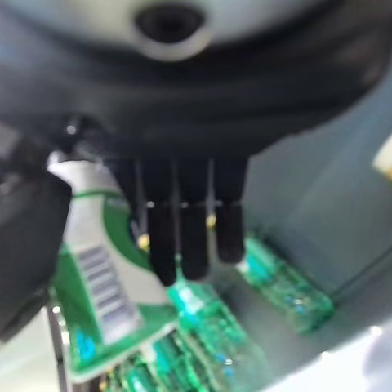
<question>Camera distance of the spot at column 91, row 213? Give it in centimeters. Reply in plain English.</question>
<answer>Measured from the camera, the spot at column 91, row 213 is 8.3 cm away.</answer>
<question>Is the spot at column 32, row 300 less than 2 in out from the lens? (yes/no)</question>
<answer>No.</answer>
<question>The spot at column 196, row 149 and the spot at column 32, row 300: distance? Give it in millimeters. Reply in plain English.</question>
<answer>The real-world distance between the spot at column 196, row 149 and the spot at column 32, row 300 is approximately 64 mm.</answer>
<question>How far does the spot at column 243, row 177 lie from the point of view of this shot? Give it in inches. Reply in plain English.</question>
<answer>The spot at column 243, row 177 lies at roughly 4.2 in from the camera.</answer>
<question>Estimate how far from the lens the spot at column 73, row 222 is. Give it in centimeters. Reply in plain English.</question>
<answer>The distance between the lens and the spot at column 73, row 222 is 7.9 cm.</answer>
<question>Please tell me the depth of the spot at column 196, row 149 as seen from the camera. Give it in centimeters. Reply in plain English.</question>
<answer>The spot at column 196, row 149 appears at a camera distance of 7.4 cm.</answer>
